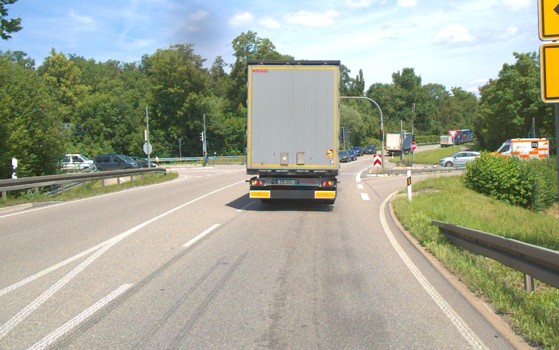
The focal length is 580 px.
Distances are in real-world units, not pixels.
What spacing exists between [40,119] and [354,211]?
23801mm

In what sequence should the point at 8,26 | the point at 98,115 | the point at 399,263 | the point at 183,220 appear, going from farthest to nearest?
the point at 98,115 → the point at 8,26 → the point at 183,220 → the point at 399,263

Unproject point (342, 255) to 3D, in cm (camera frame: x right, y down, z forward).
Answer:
(99, 120, 908)

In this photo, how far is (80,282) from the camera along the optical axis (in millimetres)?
7369

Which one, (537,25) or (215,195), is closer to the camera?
(537,25)

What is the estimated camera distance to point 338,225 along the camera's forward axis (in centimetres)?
1313

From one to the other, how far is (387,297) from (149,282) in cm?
291

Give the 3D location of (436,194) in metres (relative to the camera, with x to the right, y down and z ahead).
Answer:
(5.48, 0.63, 20.08)

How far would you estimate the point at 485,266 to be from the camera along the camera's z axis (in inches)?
281

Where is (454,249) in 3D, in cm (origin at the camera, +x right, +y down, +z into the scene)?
(272, 110, 900)

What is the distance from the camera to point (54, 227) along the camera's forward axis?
12.7m

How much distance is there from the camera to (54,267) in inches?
328

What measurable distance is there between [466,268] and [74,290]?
4780 mm

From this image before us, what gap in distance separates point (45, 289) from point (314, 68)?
10.1 meters

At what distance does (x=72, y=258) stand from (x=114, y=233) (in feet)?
8.71

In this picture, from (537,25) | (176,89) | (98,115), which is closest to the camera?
(537,25)

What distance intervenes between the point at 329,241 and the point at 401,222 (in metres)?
3.21

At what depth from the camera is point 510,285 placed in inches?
243

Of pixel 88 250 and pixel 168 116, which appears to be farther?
pixel 168 116

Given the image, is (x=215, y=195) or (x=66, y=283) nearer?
(x=66, y=283)

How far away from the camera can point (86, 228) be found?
12540mm

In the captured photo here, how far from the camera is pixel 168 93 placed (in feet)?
244

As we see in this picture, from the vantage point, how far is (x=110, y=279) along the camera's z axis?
293 inches
